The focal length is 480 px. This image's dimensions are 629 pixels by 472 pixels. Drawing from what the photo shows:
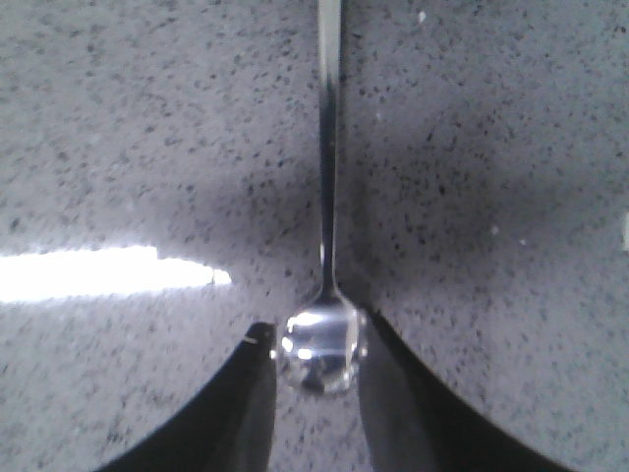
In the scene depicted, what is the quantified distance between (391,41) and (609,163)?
100 mm

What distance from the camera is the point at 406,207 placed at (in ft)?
0.616

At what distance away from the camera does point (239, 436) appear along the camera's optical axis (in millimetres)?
71

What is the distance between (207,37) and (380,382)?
0.134 m

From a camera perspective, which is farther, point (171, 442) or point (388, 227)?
point (388, 227)

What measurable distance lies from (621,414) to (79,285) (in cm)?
23.1

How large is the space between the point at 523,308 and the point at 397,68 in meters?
0.109

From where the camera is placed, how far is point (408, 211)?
188 millimetres

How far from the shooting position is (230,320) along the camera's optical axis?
0.616 feet

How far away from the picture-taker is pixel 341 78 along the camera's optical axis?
0.583 ft

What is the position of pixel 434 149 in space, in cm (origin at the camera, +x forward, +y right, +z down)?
(18.5, 4.7, -2.8)

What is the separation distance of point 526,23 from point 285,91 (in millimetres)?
93

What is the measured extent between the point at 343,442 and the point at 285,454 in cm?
2.4

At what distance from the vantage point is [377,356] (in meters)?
0.093

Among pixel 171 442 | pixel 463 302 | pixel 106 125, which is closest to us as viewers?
pixel 171 442

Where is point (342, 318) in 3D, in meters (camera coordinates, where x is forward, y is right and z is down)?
(0.190, 0.012, 0.037)

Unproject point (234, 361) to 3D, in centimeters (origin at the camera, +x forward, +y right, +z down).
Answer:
(9.3, -1.5, 2.6)

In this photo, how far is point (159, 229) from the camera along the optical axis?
0.180m

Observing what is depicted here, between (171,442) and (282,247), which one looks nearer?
(171,442)

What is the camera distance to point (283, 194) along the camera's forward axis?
18.2 centimetres

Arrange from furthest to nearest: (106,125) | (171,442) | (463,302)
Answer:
(463,302), (106,125), (171,442)

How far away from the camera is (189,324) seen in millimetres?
187
